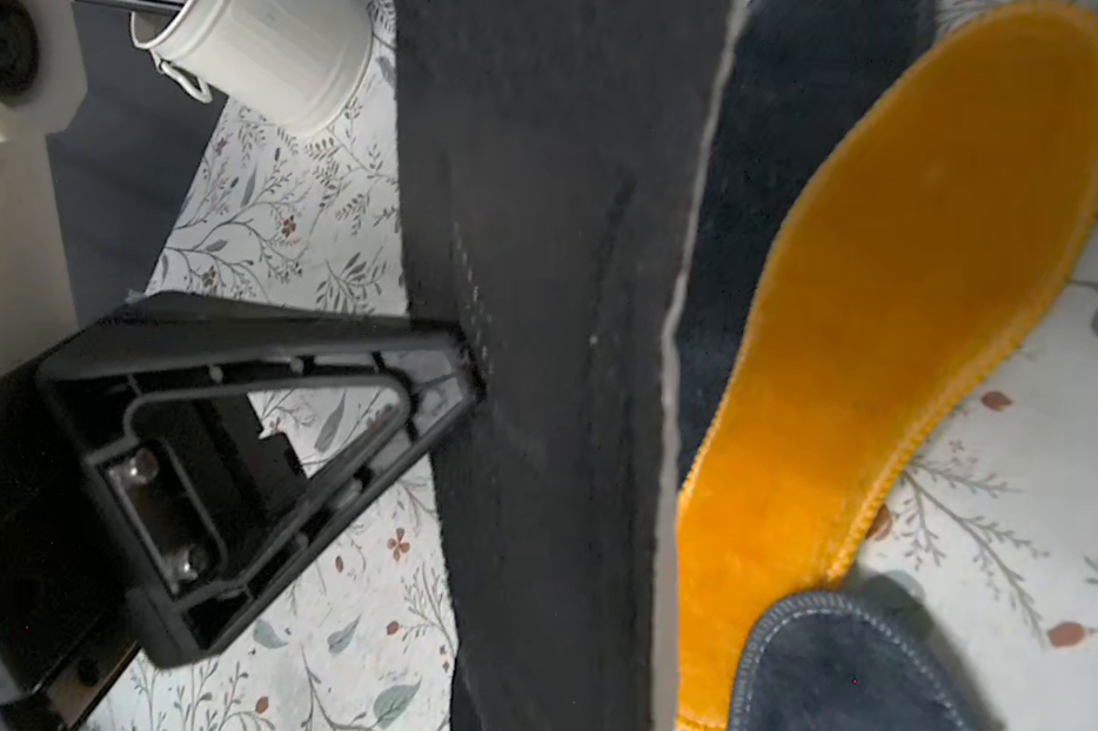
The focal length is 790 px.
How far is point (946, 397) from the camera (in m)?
0.23
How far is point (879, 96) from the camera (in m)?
0.27
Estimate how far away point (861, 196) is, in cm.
26.0
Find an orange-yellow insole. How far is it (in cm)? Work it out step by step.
Position in the image: (932, 239)
Edge pixels: (762, 276), (945, 414)
Size in pixels = √((945 − 762)² + (414 − 276)²) = 229 px
True size ≈ 6.9 cm
Depth = focal length × true size / size in pixels = 790 × 6.9 / 229 = 23.8 cm
